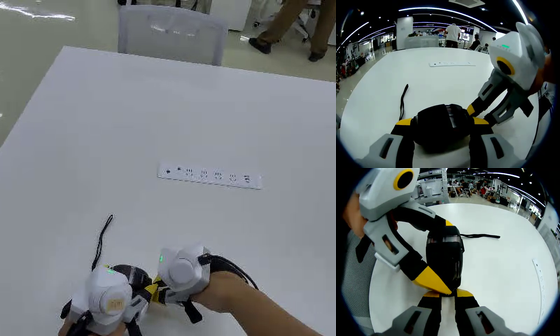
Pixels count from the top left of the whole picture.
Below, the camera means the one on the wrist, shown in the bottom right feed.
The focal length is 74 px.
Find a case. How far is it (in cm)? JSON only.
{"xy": [444, 255], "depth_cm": 8.0}
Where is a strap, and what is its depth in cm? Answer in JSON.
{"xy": [479, 236], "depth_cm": 19.5}
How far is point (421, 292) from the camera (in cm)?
12.2
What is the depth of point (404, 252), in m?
0.065
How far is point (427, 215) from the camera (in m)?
0.104
